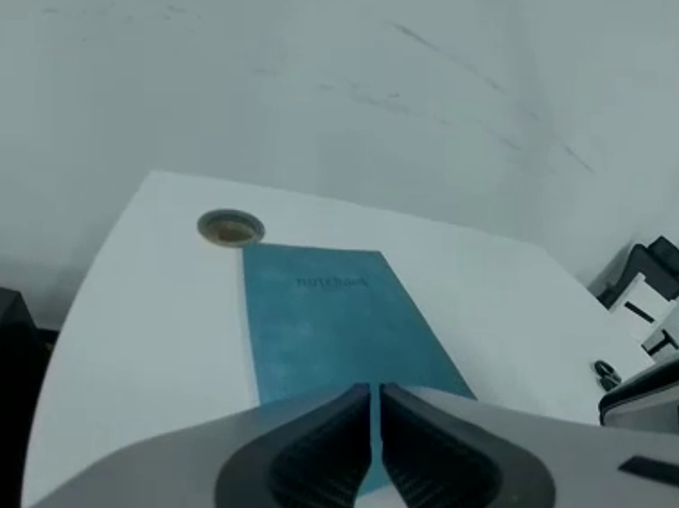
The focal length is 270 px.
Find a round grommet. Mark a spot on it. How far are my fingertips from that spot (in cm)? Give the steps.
Where the fingertips would meet: pixel (391, 376), depth ≈ 11.0 cm
Round grommet: pixel (230, 228), depth ≈ 25.5 cm
Ahead = object depth - fingertip depth = 25.5 - 11.0 = 14.5 cm
Right of the fingertips ≈ -15.1 cm
Down from the fingertips ≈ -7.6 cm
Total distance = sqrt(ahead^2 + right^2 + down^2) = sqrt(14.5^2 + (-15.1)^2 + (-7.6)^2) = 22.3 cm
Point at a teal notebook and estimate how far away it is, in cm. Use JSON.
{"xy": [329, 320], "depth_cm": 19.9}
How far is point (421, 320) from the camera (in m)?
0.239
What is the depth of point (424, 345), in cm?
21.4
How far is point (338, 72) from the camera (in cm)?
46.7
